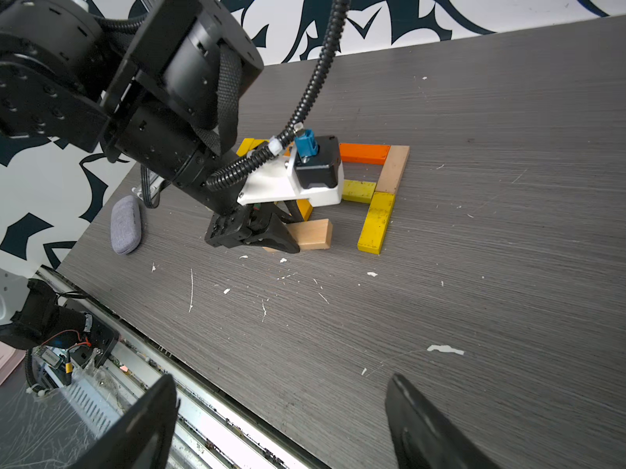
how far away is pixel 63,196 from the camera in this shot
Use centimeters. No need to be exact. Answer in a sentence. The camera is separated from pixel 63,196 by 65 cm.
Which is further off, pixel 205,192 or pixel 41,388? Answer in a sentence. Of pixel 205,192 and pixel 41,388, the one farther from the camera is pixel 41,388.
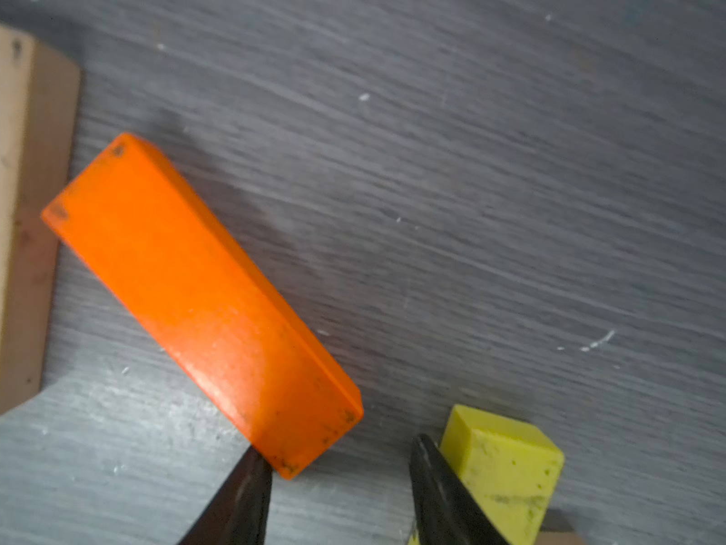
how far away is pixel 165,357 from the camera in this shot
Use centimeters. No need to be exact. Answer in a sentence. The camera is separated from pixel 165,357 by 9 cm.
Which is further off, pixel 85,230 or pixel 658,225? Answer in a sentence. Of pixel 85,230 and pixel 658,225, the one farther from the camera is pixel 658,225.
